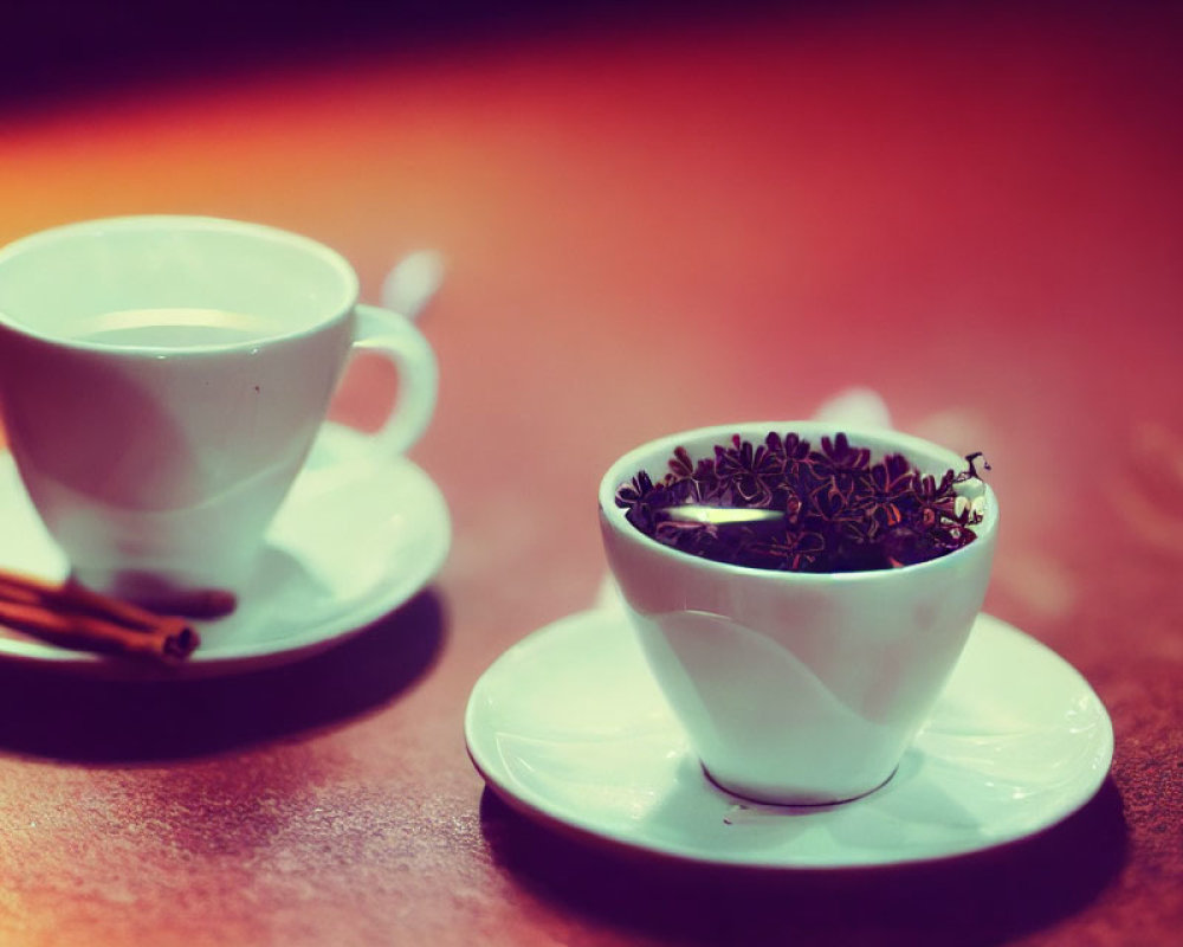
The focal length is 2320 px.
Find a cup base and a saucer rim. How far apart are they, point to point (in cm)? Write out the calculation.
Cup base: pixel (792, 794), depth ≈ 51.6 cm
Saucer rim: pixel (776, 863), depth ≈ 48.4 cm
Gap across the image ≈ 1.2 cm
Depth gap = 51.6 - 48.4 = 3.2 cm
Distance = √(gap across the image² + depth gap²) = √(1.2² + 3.2²) = 3.4 cm
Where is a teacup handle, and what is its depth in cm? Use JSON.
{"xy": [409, 374], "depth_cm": 63.2}
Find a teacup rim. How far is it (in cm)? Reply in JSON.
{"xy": [807, 430], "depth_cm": 55.2}
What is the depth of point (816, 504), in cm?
51.1
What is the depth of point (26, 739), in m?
0.555
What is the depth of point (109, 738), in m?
0.559
